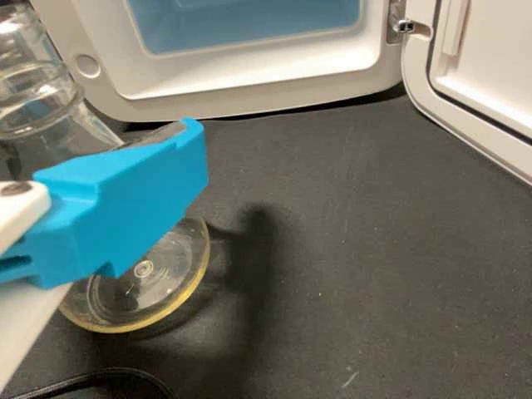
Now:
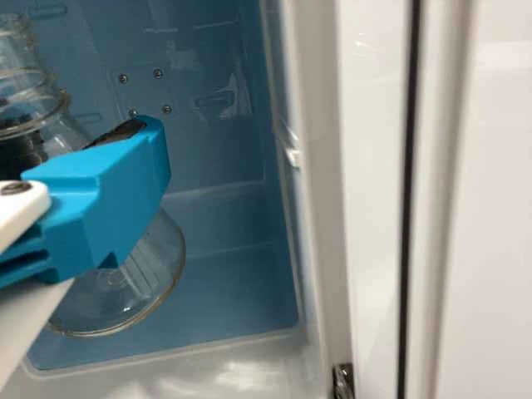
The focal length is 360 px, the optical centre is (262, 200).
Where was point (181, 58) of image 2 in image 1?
out of view
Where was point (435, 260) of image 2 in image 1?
out of view
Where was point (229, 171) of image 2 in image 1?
out of view
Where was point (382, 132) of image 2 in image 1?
out of view
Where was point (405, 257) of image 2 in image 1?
out of view
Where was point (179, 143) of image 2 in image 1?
out of view
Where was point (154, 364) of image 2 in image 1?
[239, 48]
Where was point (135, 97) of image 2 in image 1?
out of view
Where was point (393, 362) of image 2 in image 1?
out of view
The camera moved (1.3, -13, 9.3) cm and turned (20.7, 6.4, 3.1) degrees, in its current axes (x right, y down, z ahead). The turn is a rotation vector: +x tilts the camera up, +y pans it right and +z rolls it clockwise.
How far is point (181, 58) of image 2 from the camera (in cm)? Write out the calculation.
Match in image 1: out of view, so can't triangulate
Estimated depth: about 30.8 cm
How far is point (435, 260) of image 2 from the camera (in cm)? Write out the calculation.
Match in image 1: out of view, so can't triangulate
Estimated depth: about 11.2 cm
